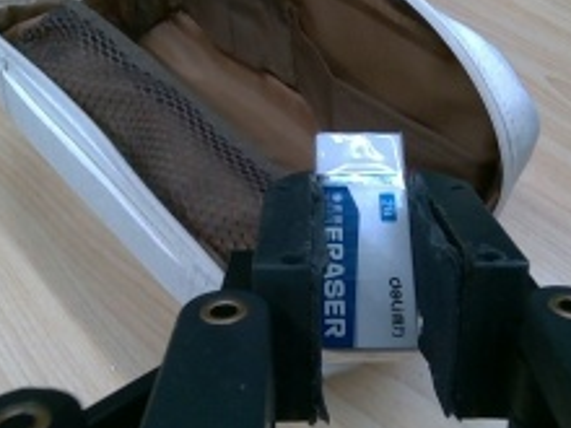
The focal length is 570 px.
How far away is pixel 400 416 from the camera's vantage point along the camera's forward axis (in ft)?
0.706

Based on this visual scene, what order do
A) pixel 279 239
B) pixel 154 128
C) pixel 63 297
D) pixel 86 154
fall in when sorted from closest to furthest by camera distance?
pixel 279 239 < pixel 86 154 < pixel 154 128 < pixel 63 297

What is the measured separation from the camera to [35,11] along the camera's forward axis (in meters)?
0.261

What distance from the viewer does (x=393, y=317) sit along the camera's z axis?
93 mm

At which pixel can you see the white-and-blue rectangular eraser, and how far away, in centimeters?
(364, 242), 9.9 centimeters

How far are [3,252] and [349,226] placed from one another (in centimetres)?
20.7

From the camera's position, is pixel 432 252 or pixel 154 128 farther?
pixel 154 128

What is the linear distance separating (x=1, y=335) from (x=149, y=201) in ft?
0.360

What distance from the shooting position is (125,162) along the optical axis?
7.15 inches

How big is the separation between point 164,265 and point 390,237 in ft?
0.324

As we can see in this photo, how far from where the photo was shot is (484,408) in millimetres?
78

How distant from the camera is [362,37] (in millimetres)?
199

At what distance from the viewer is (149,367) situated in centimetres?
22.9

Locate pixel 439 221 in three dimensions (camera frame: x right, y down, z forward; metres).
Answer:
(0.024, 0.001, 0.086)

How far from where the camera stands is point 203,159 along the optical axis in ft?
0.695

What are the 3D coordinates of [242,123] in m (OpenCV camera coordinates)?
(-0.021, -0.045, 0.278)

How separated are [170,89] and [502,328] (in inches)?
7.23

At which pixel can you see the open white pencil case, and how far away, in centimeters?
(159, 112), 22.0 centimeters

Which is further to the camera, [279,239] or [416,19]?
[416,19]
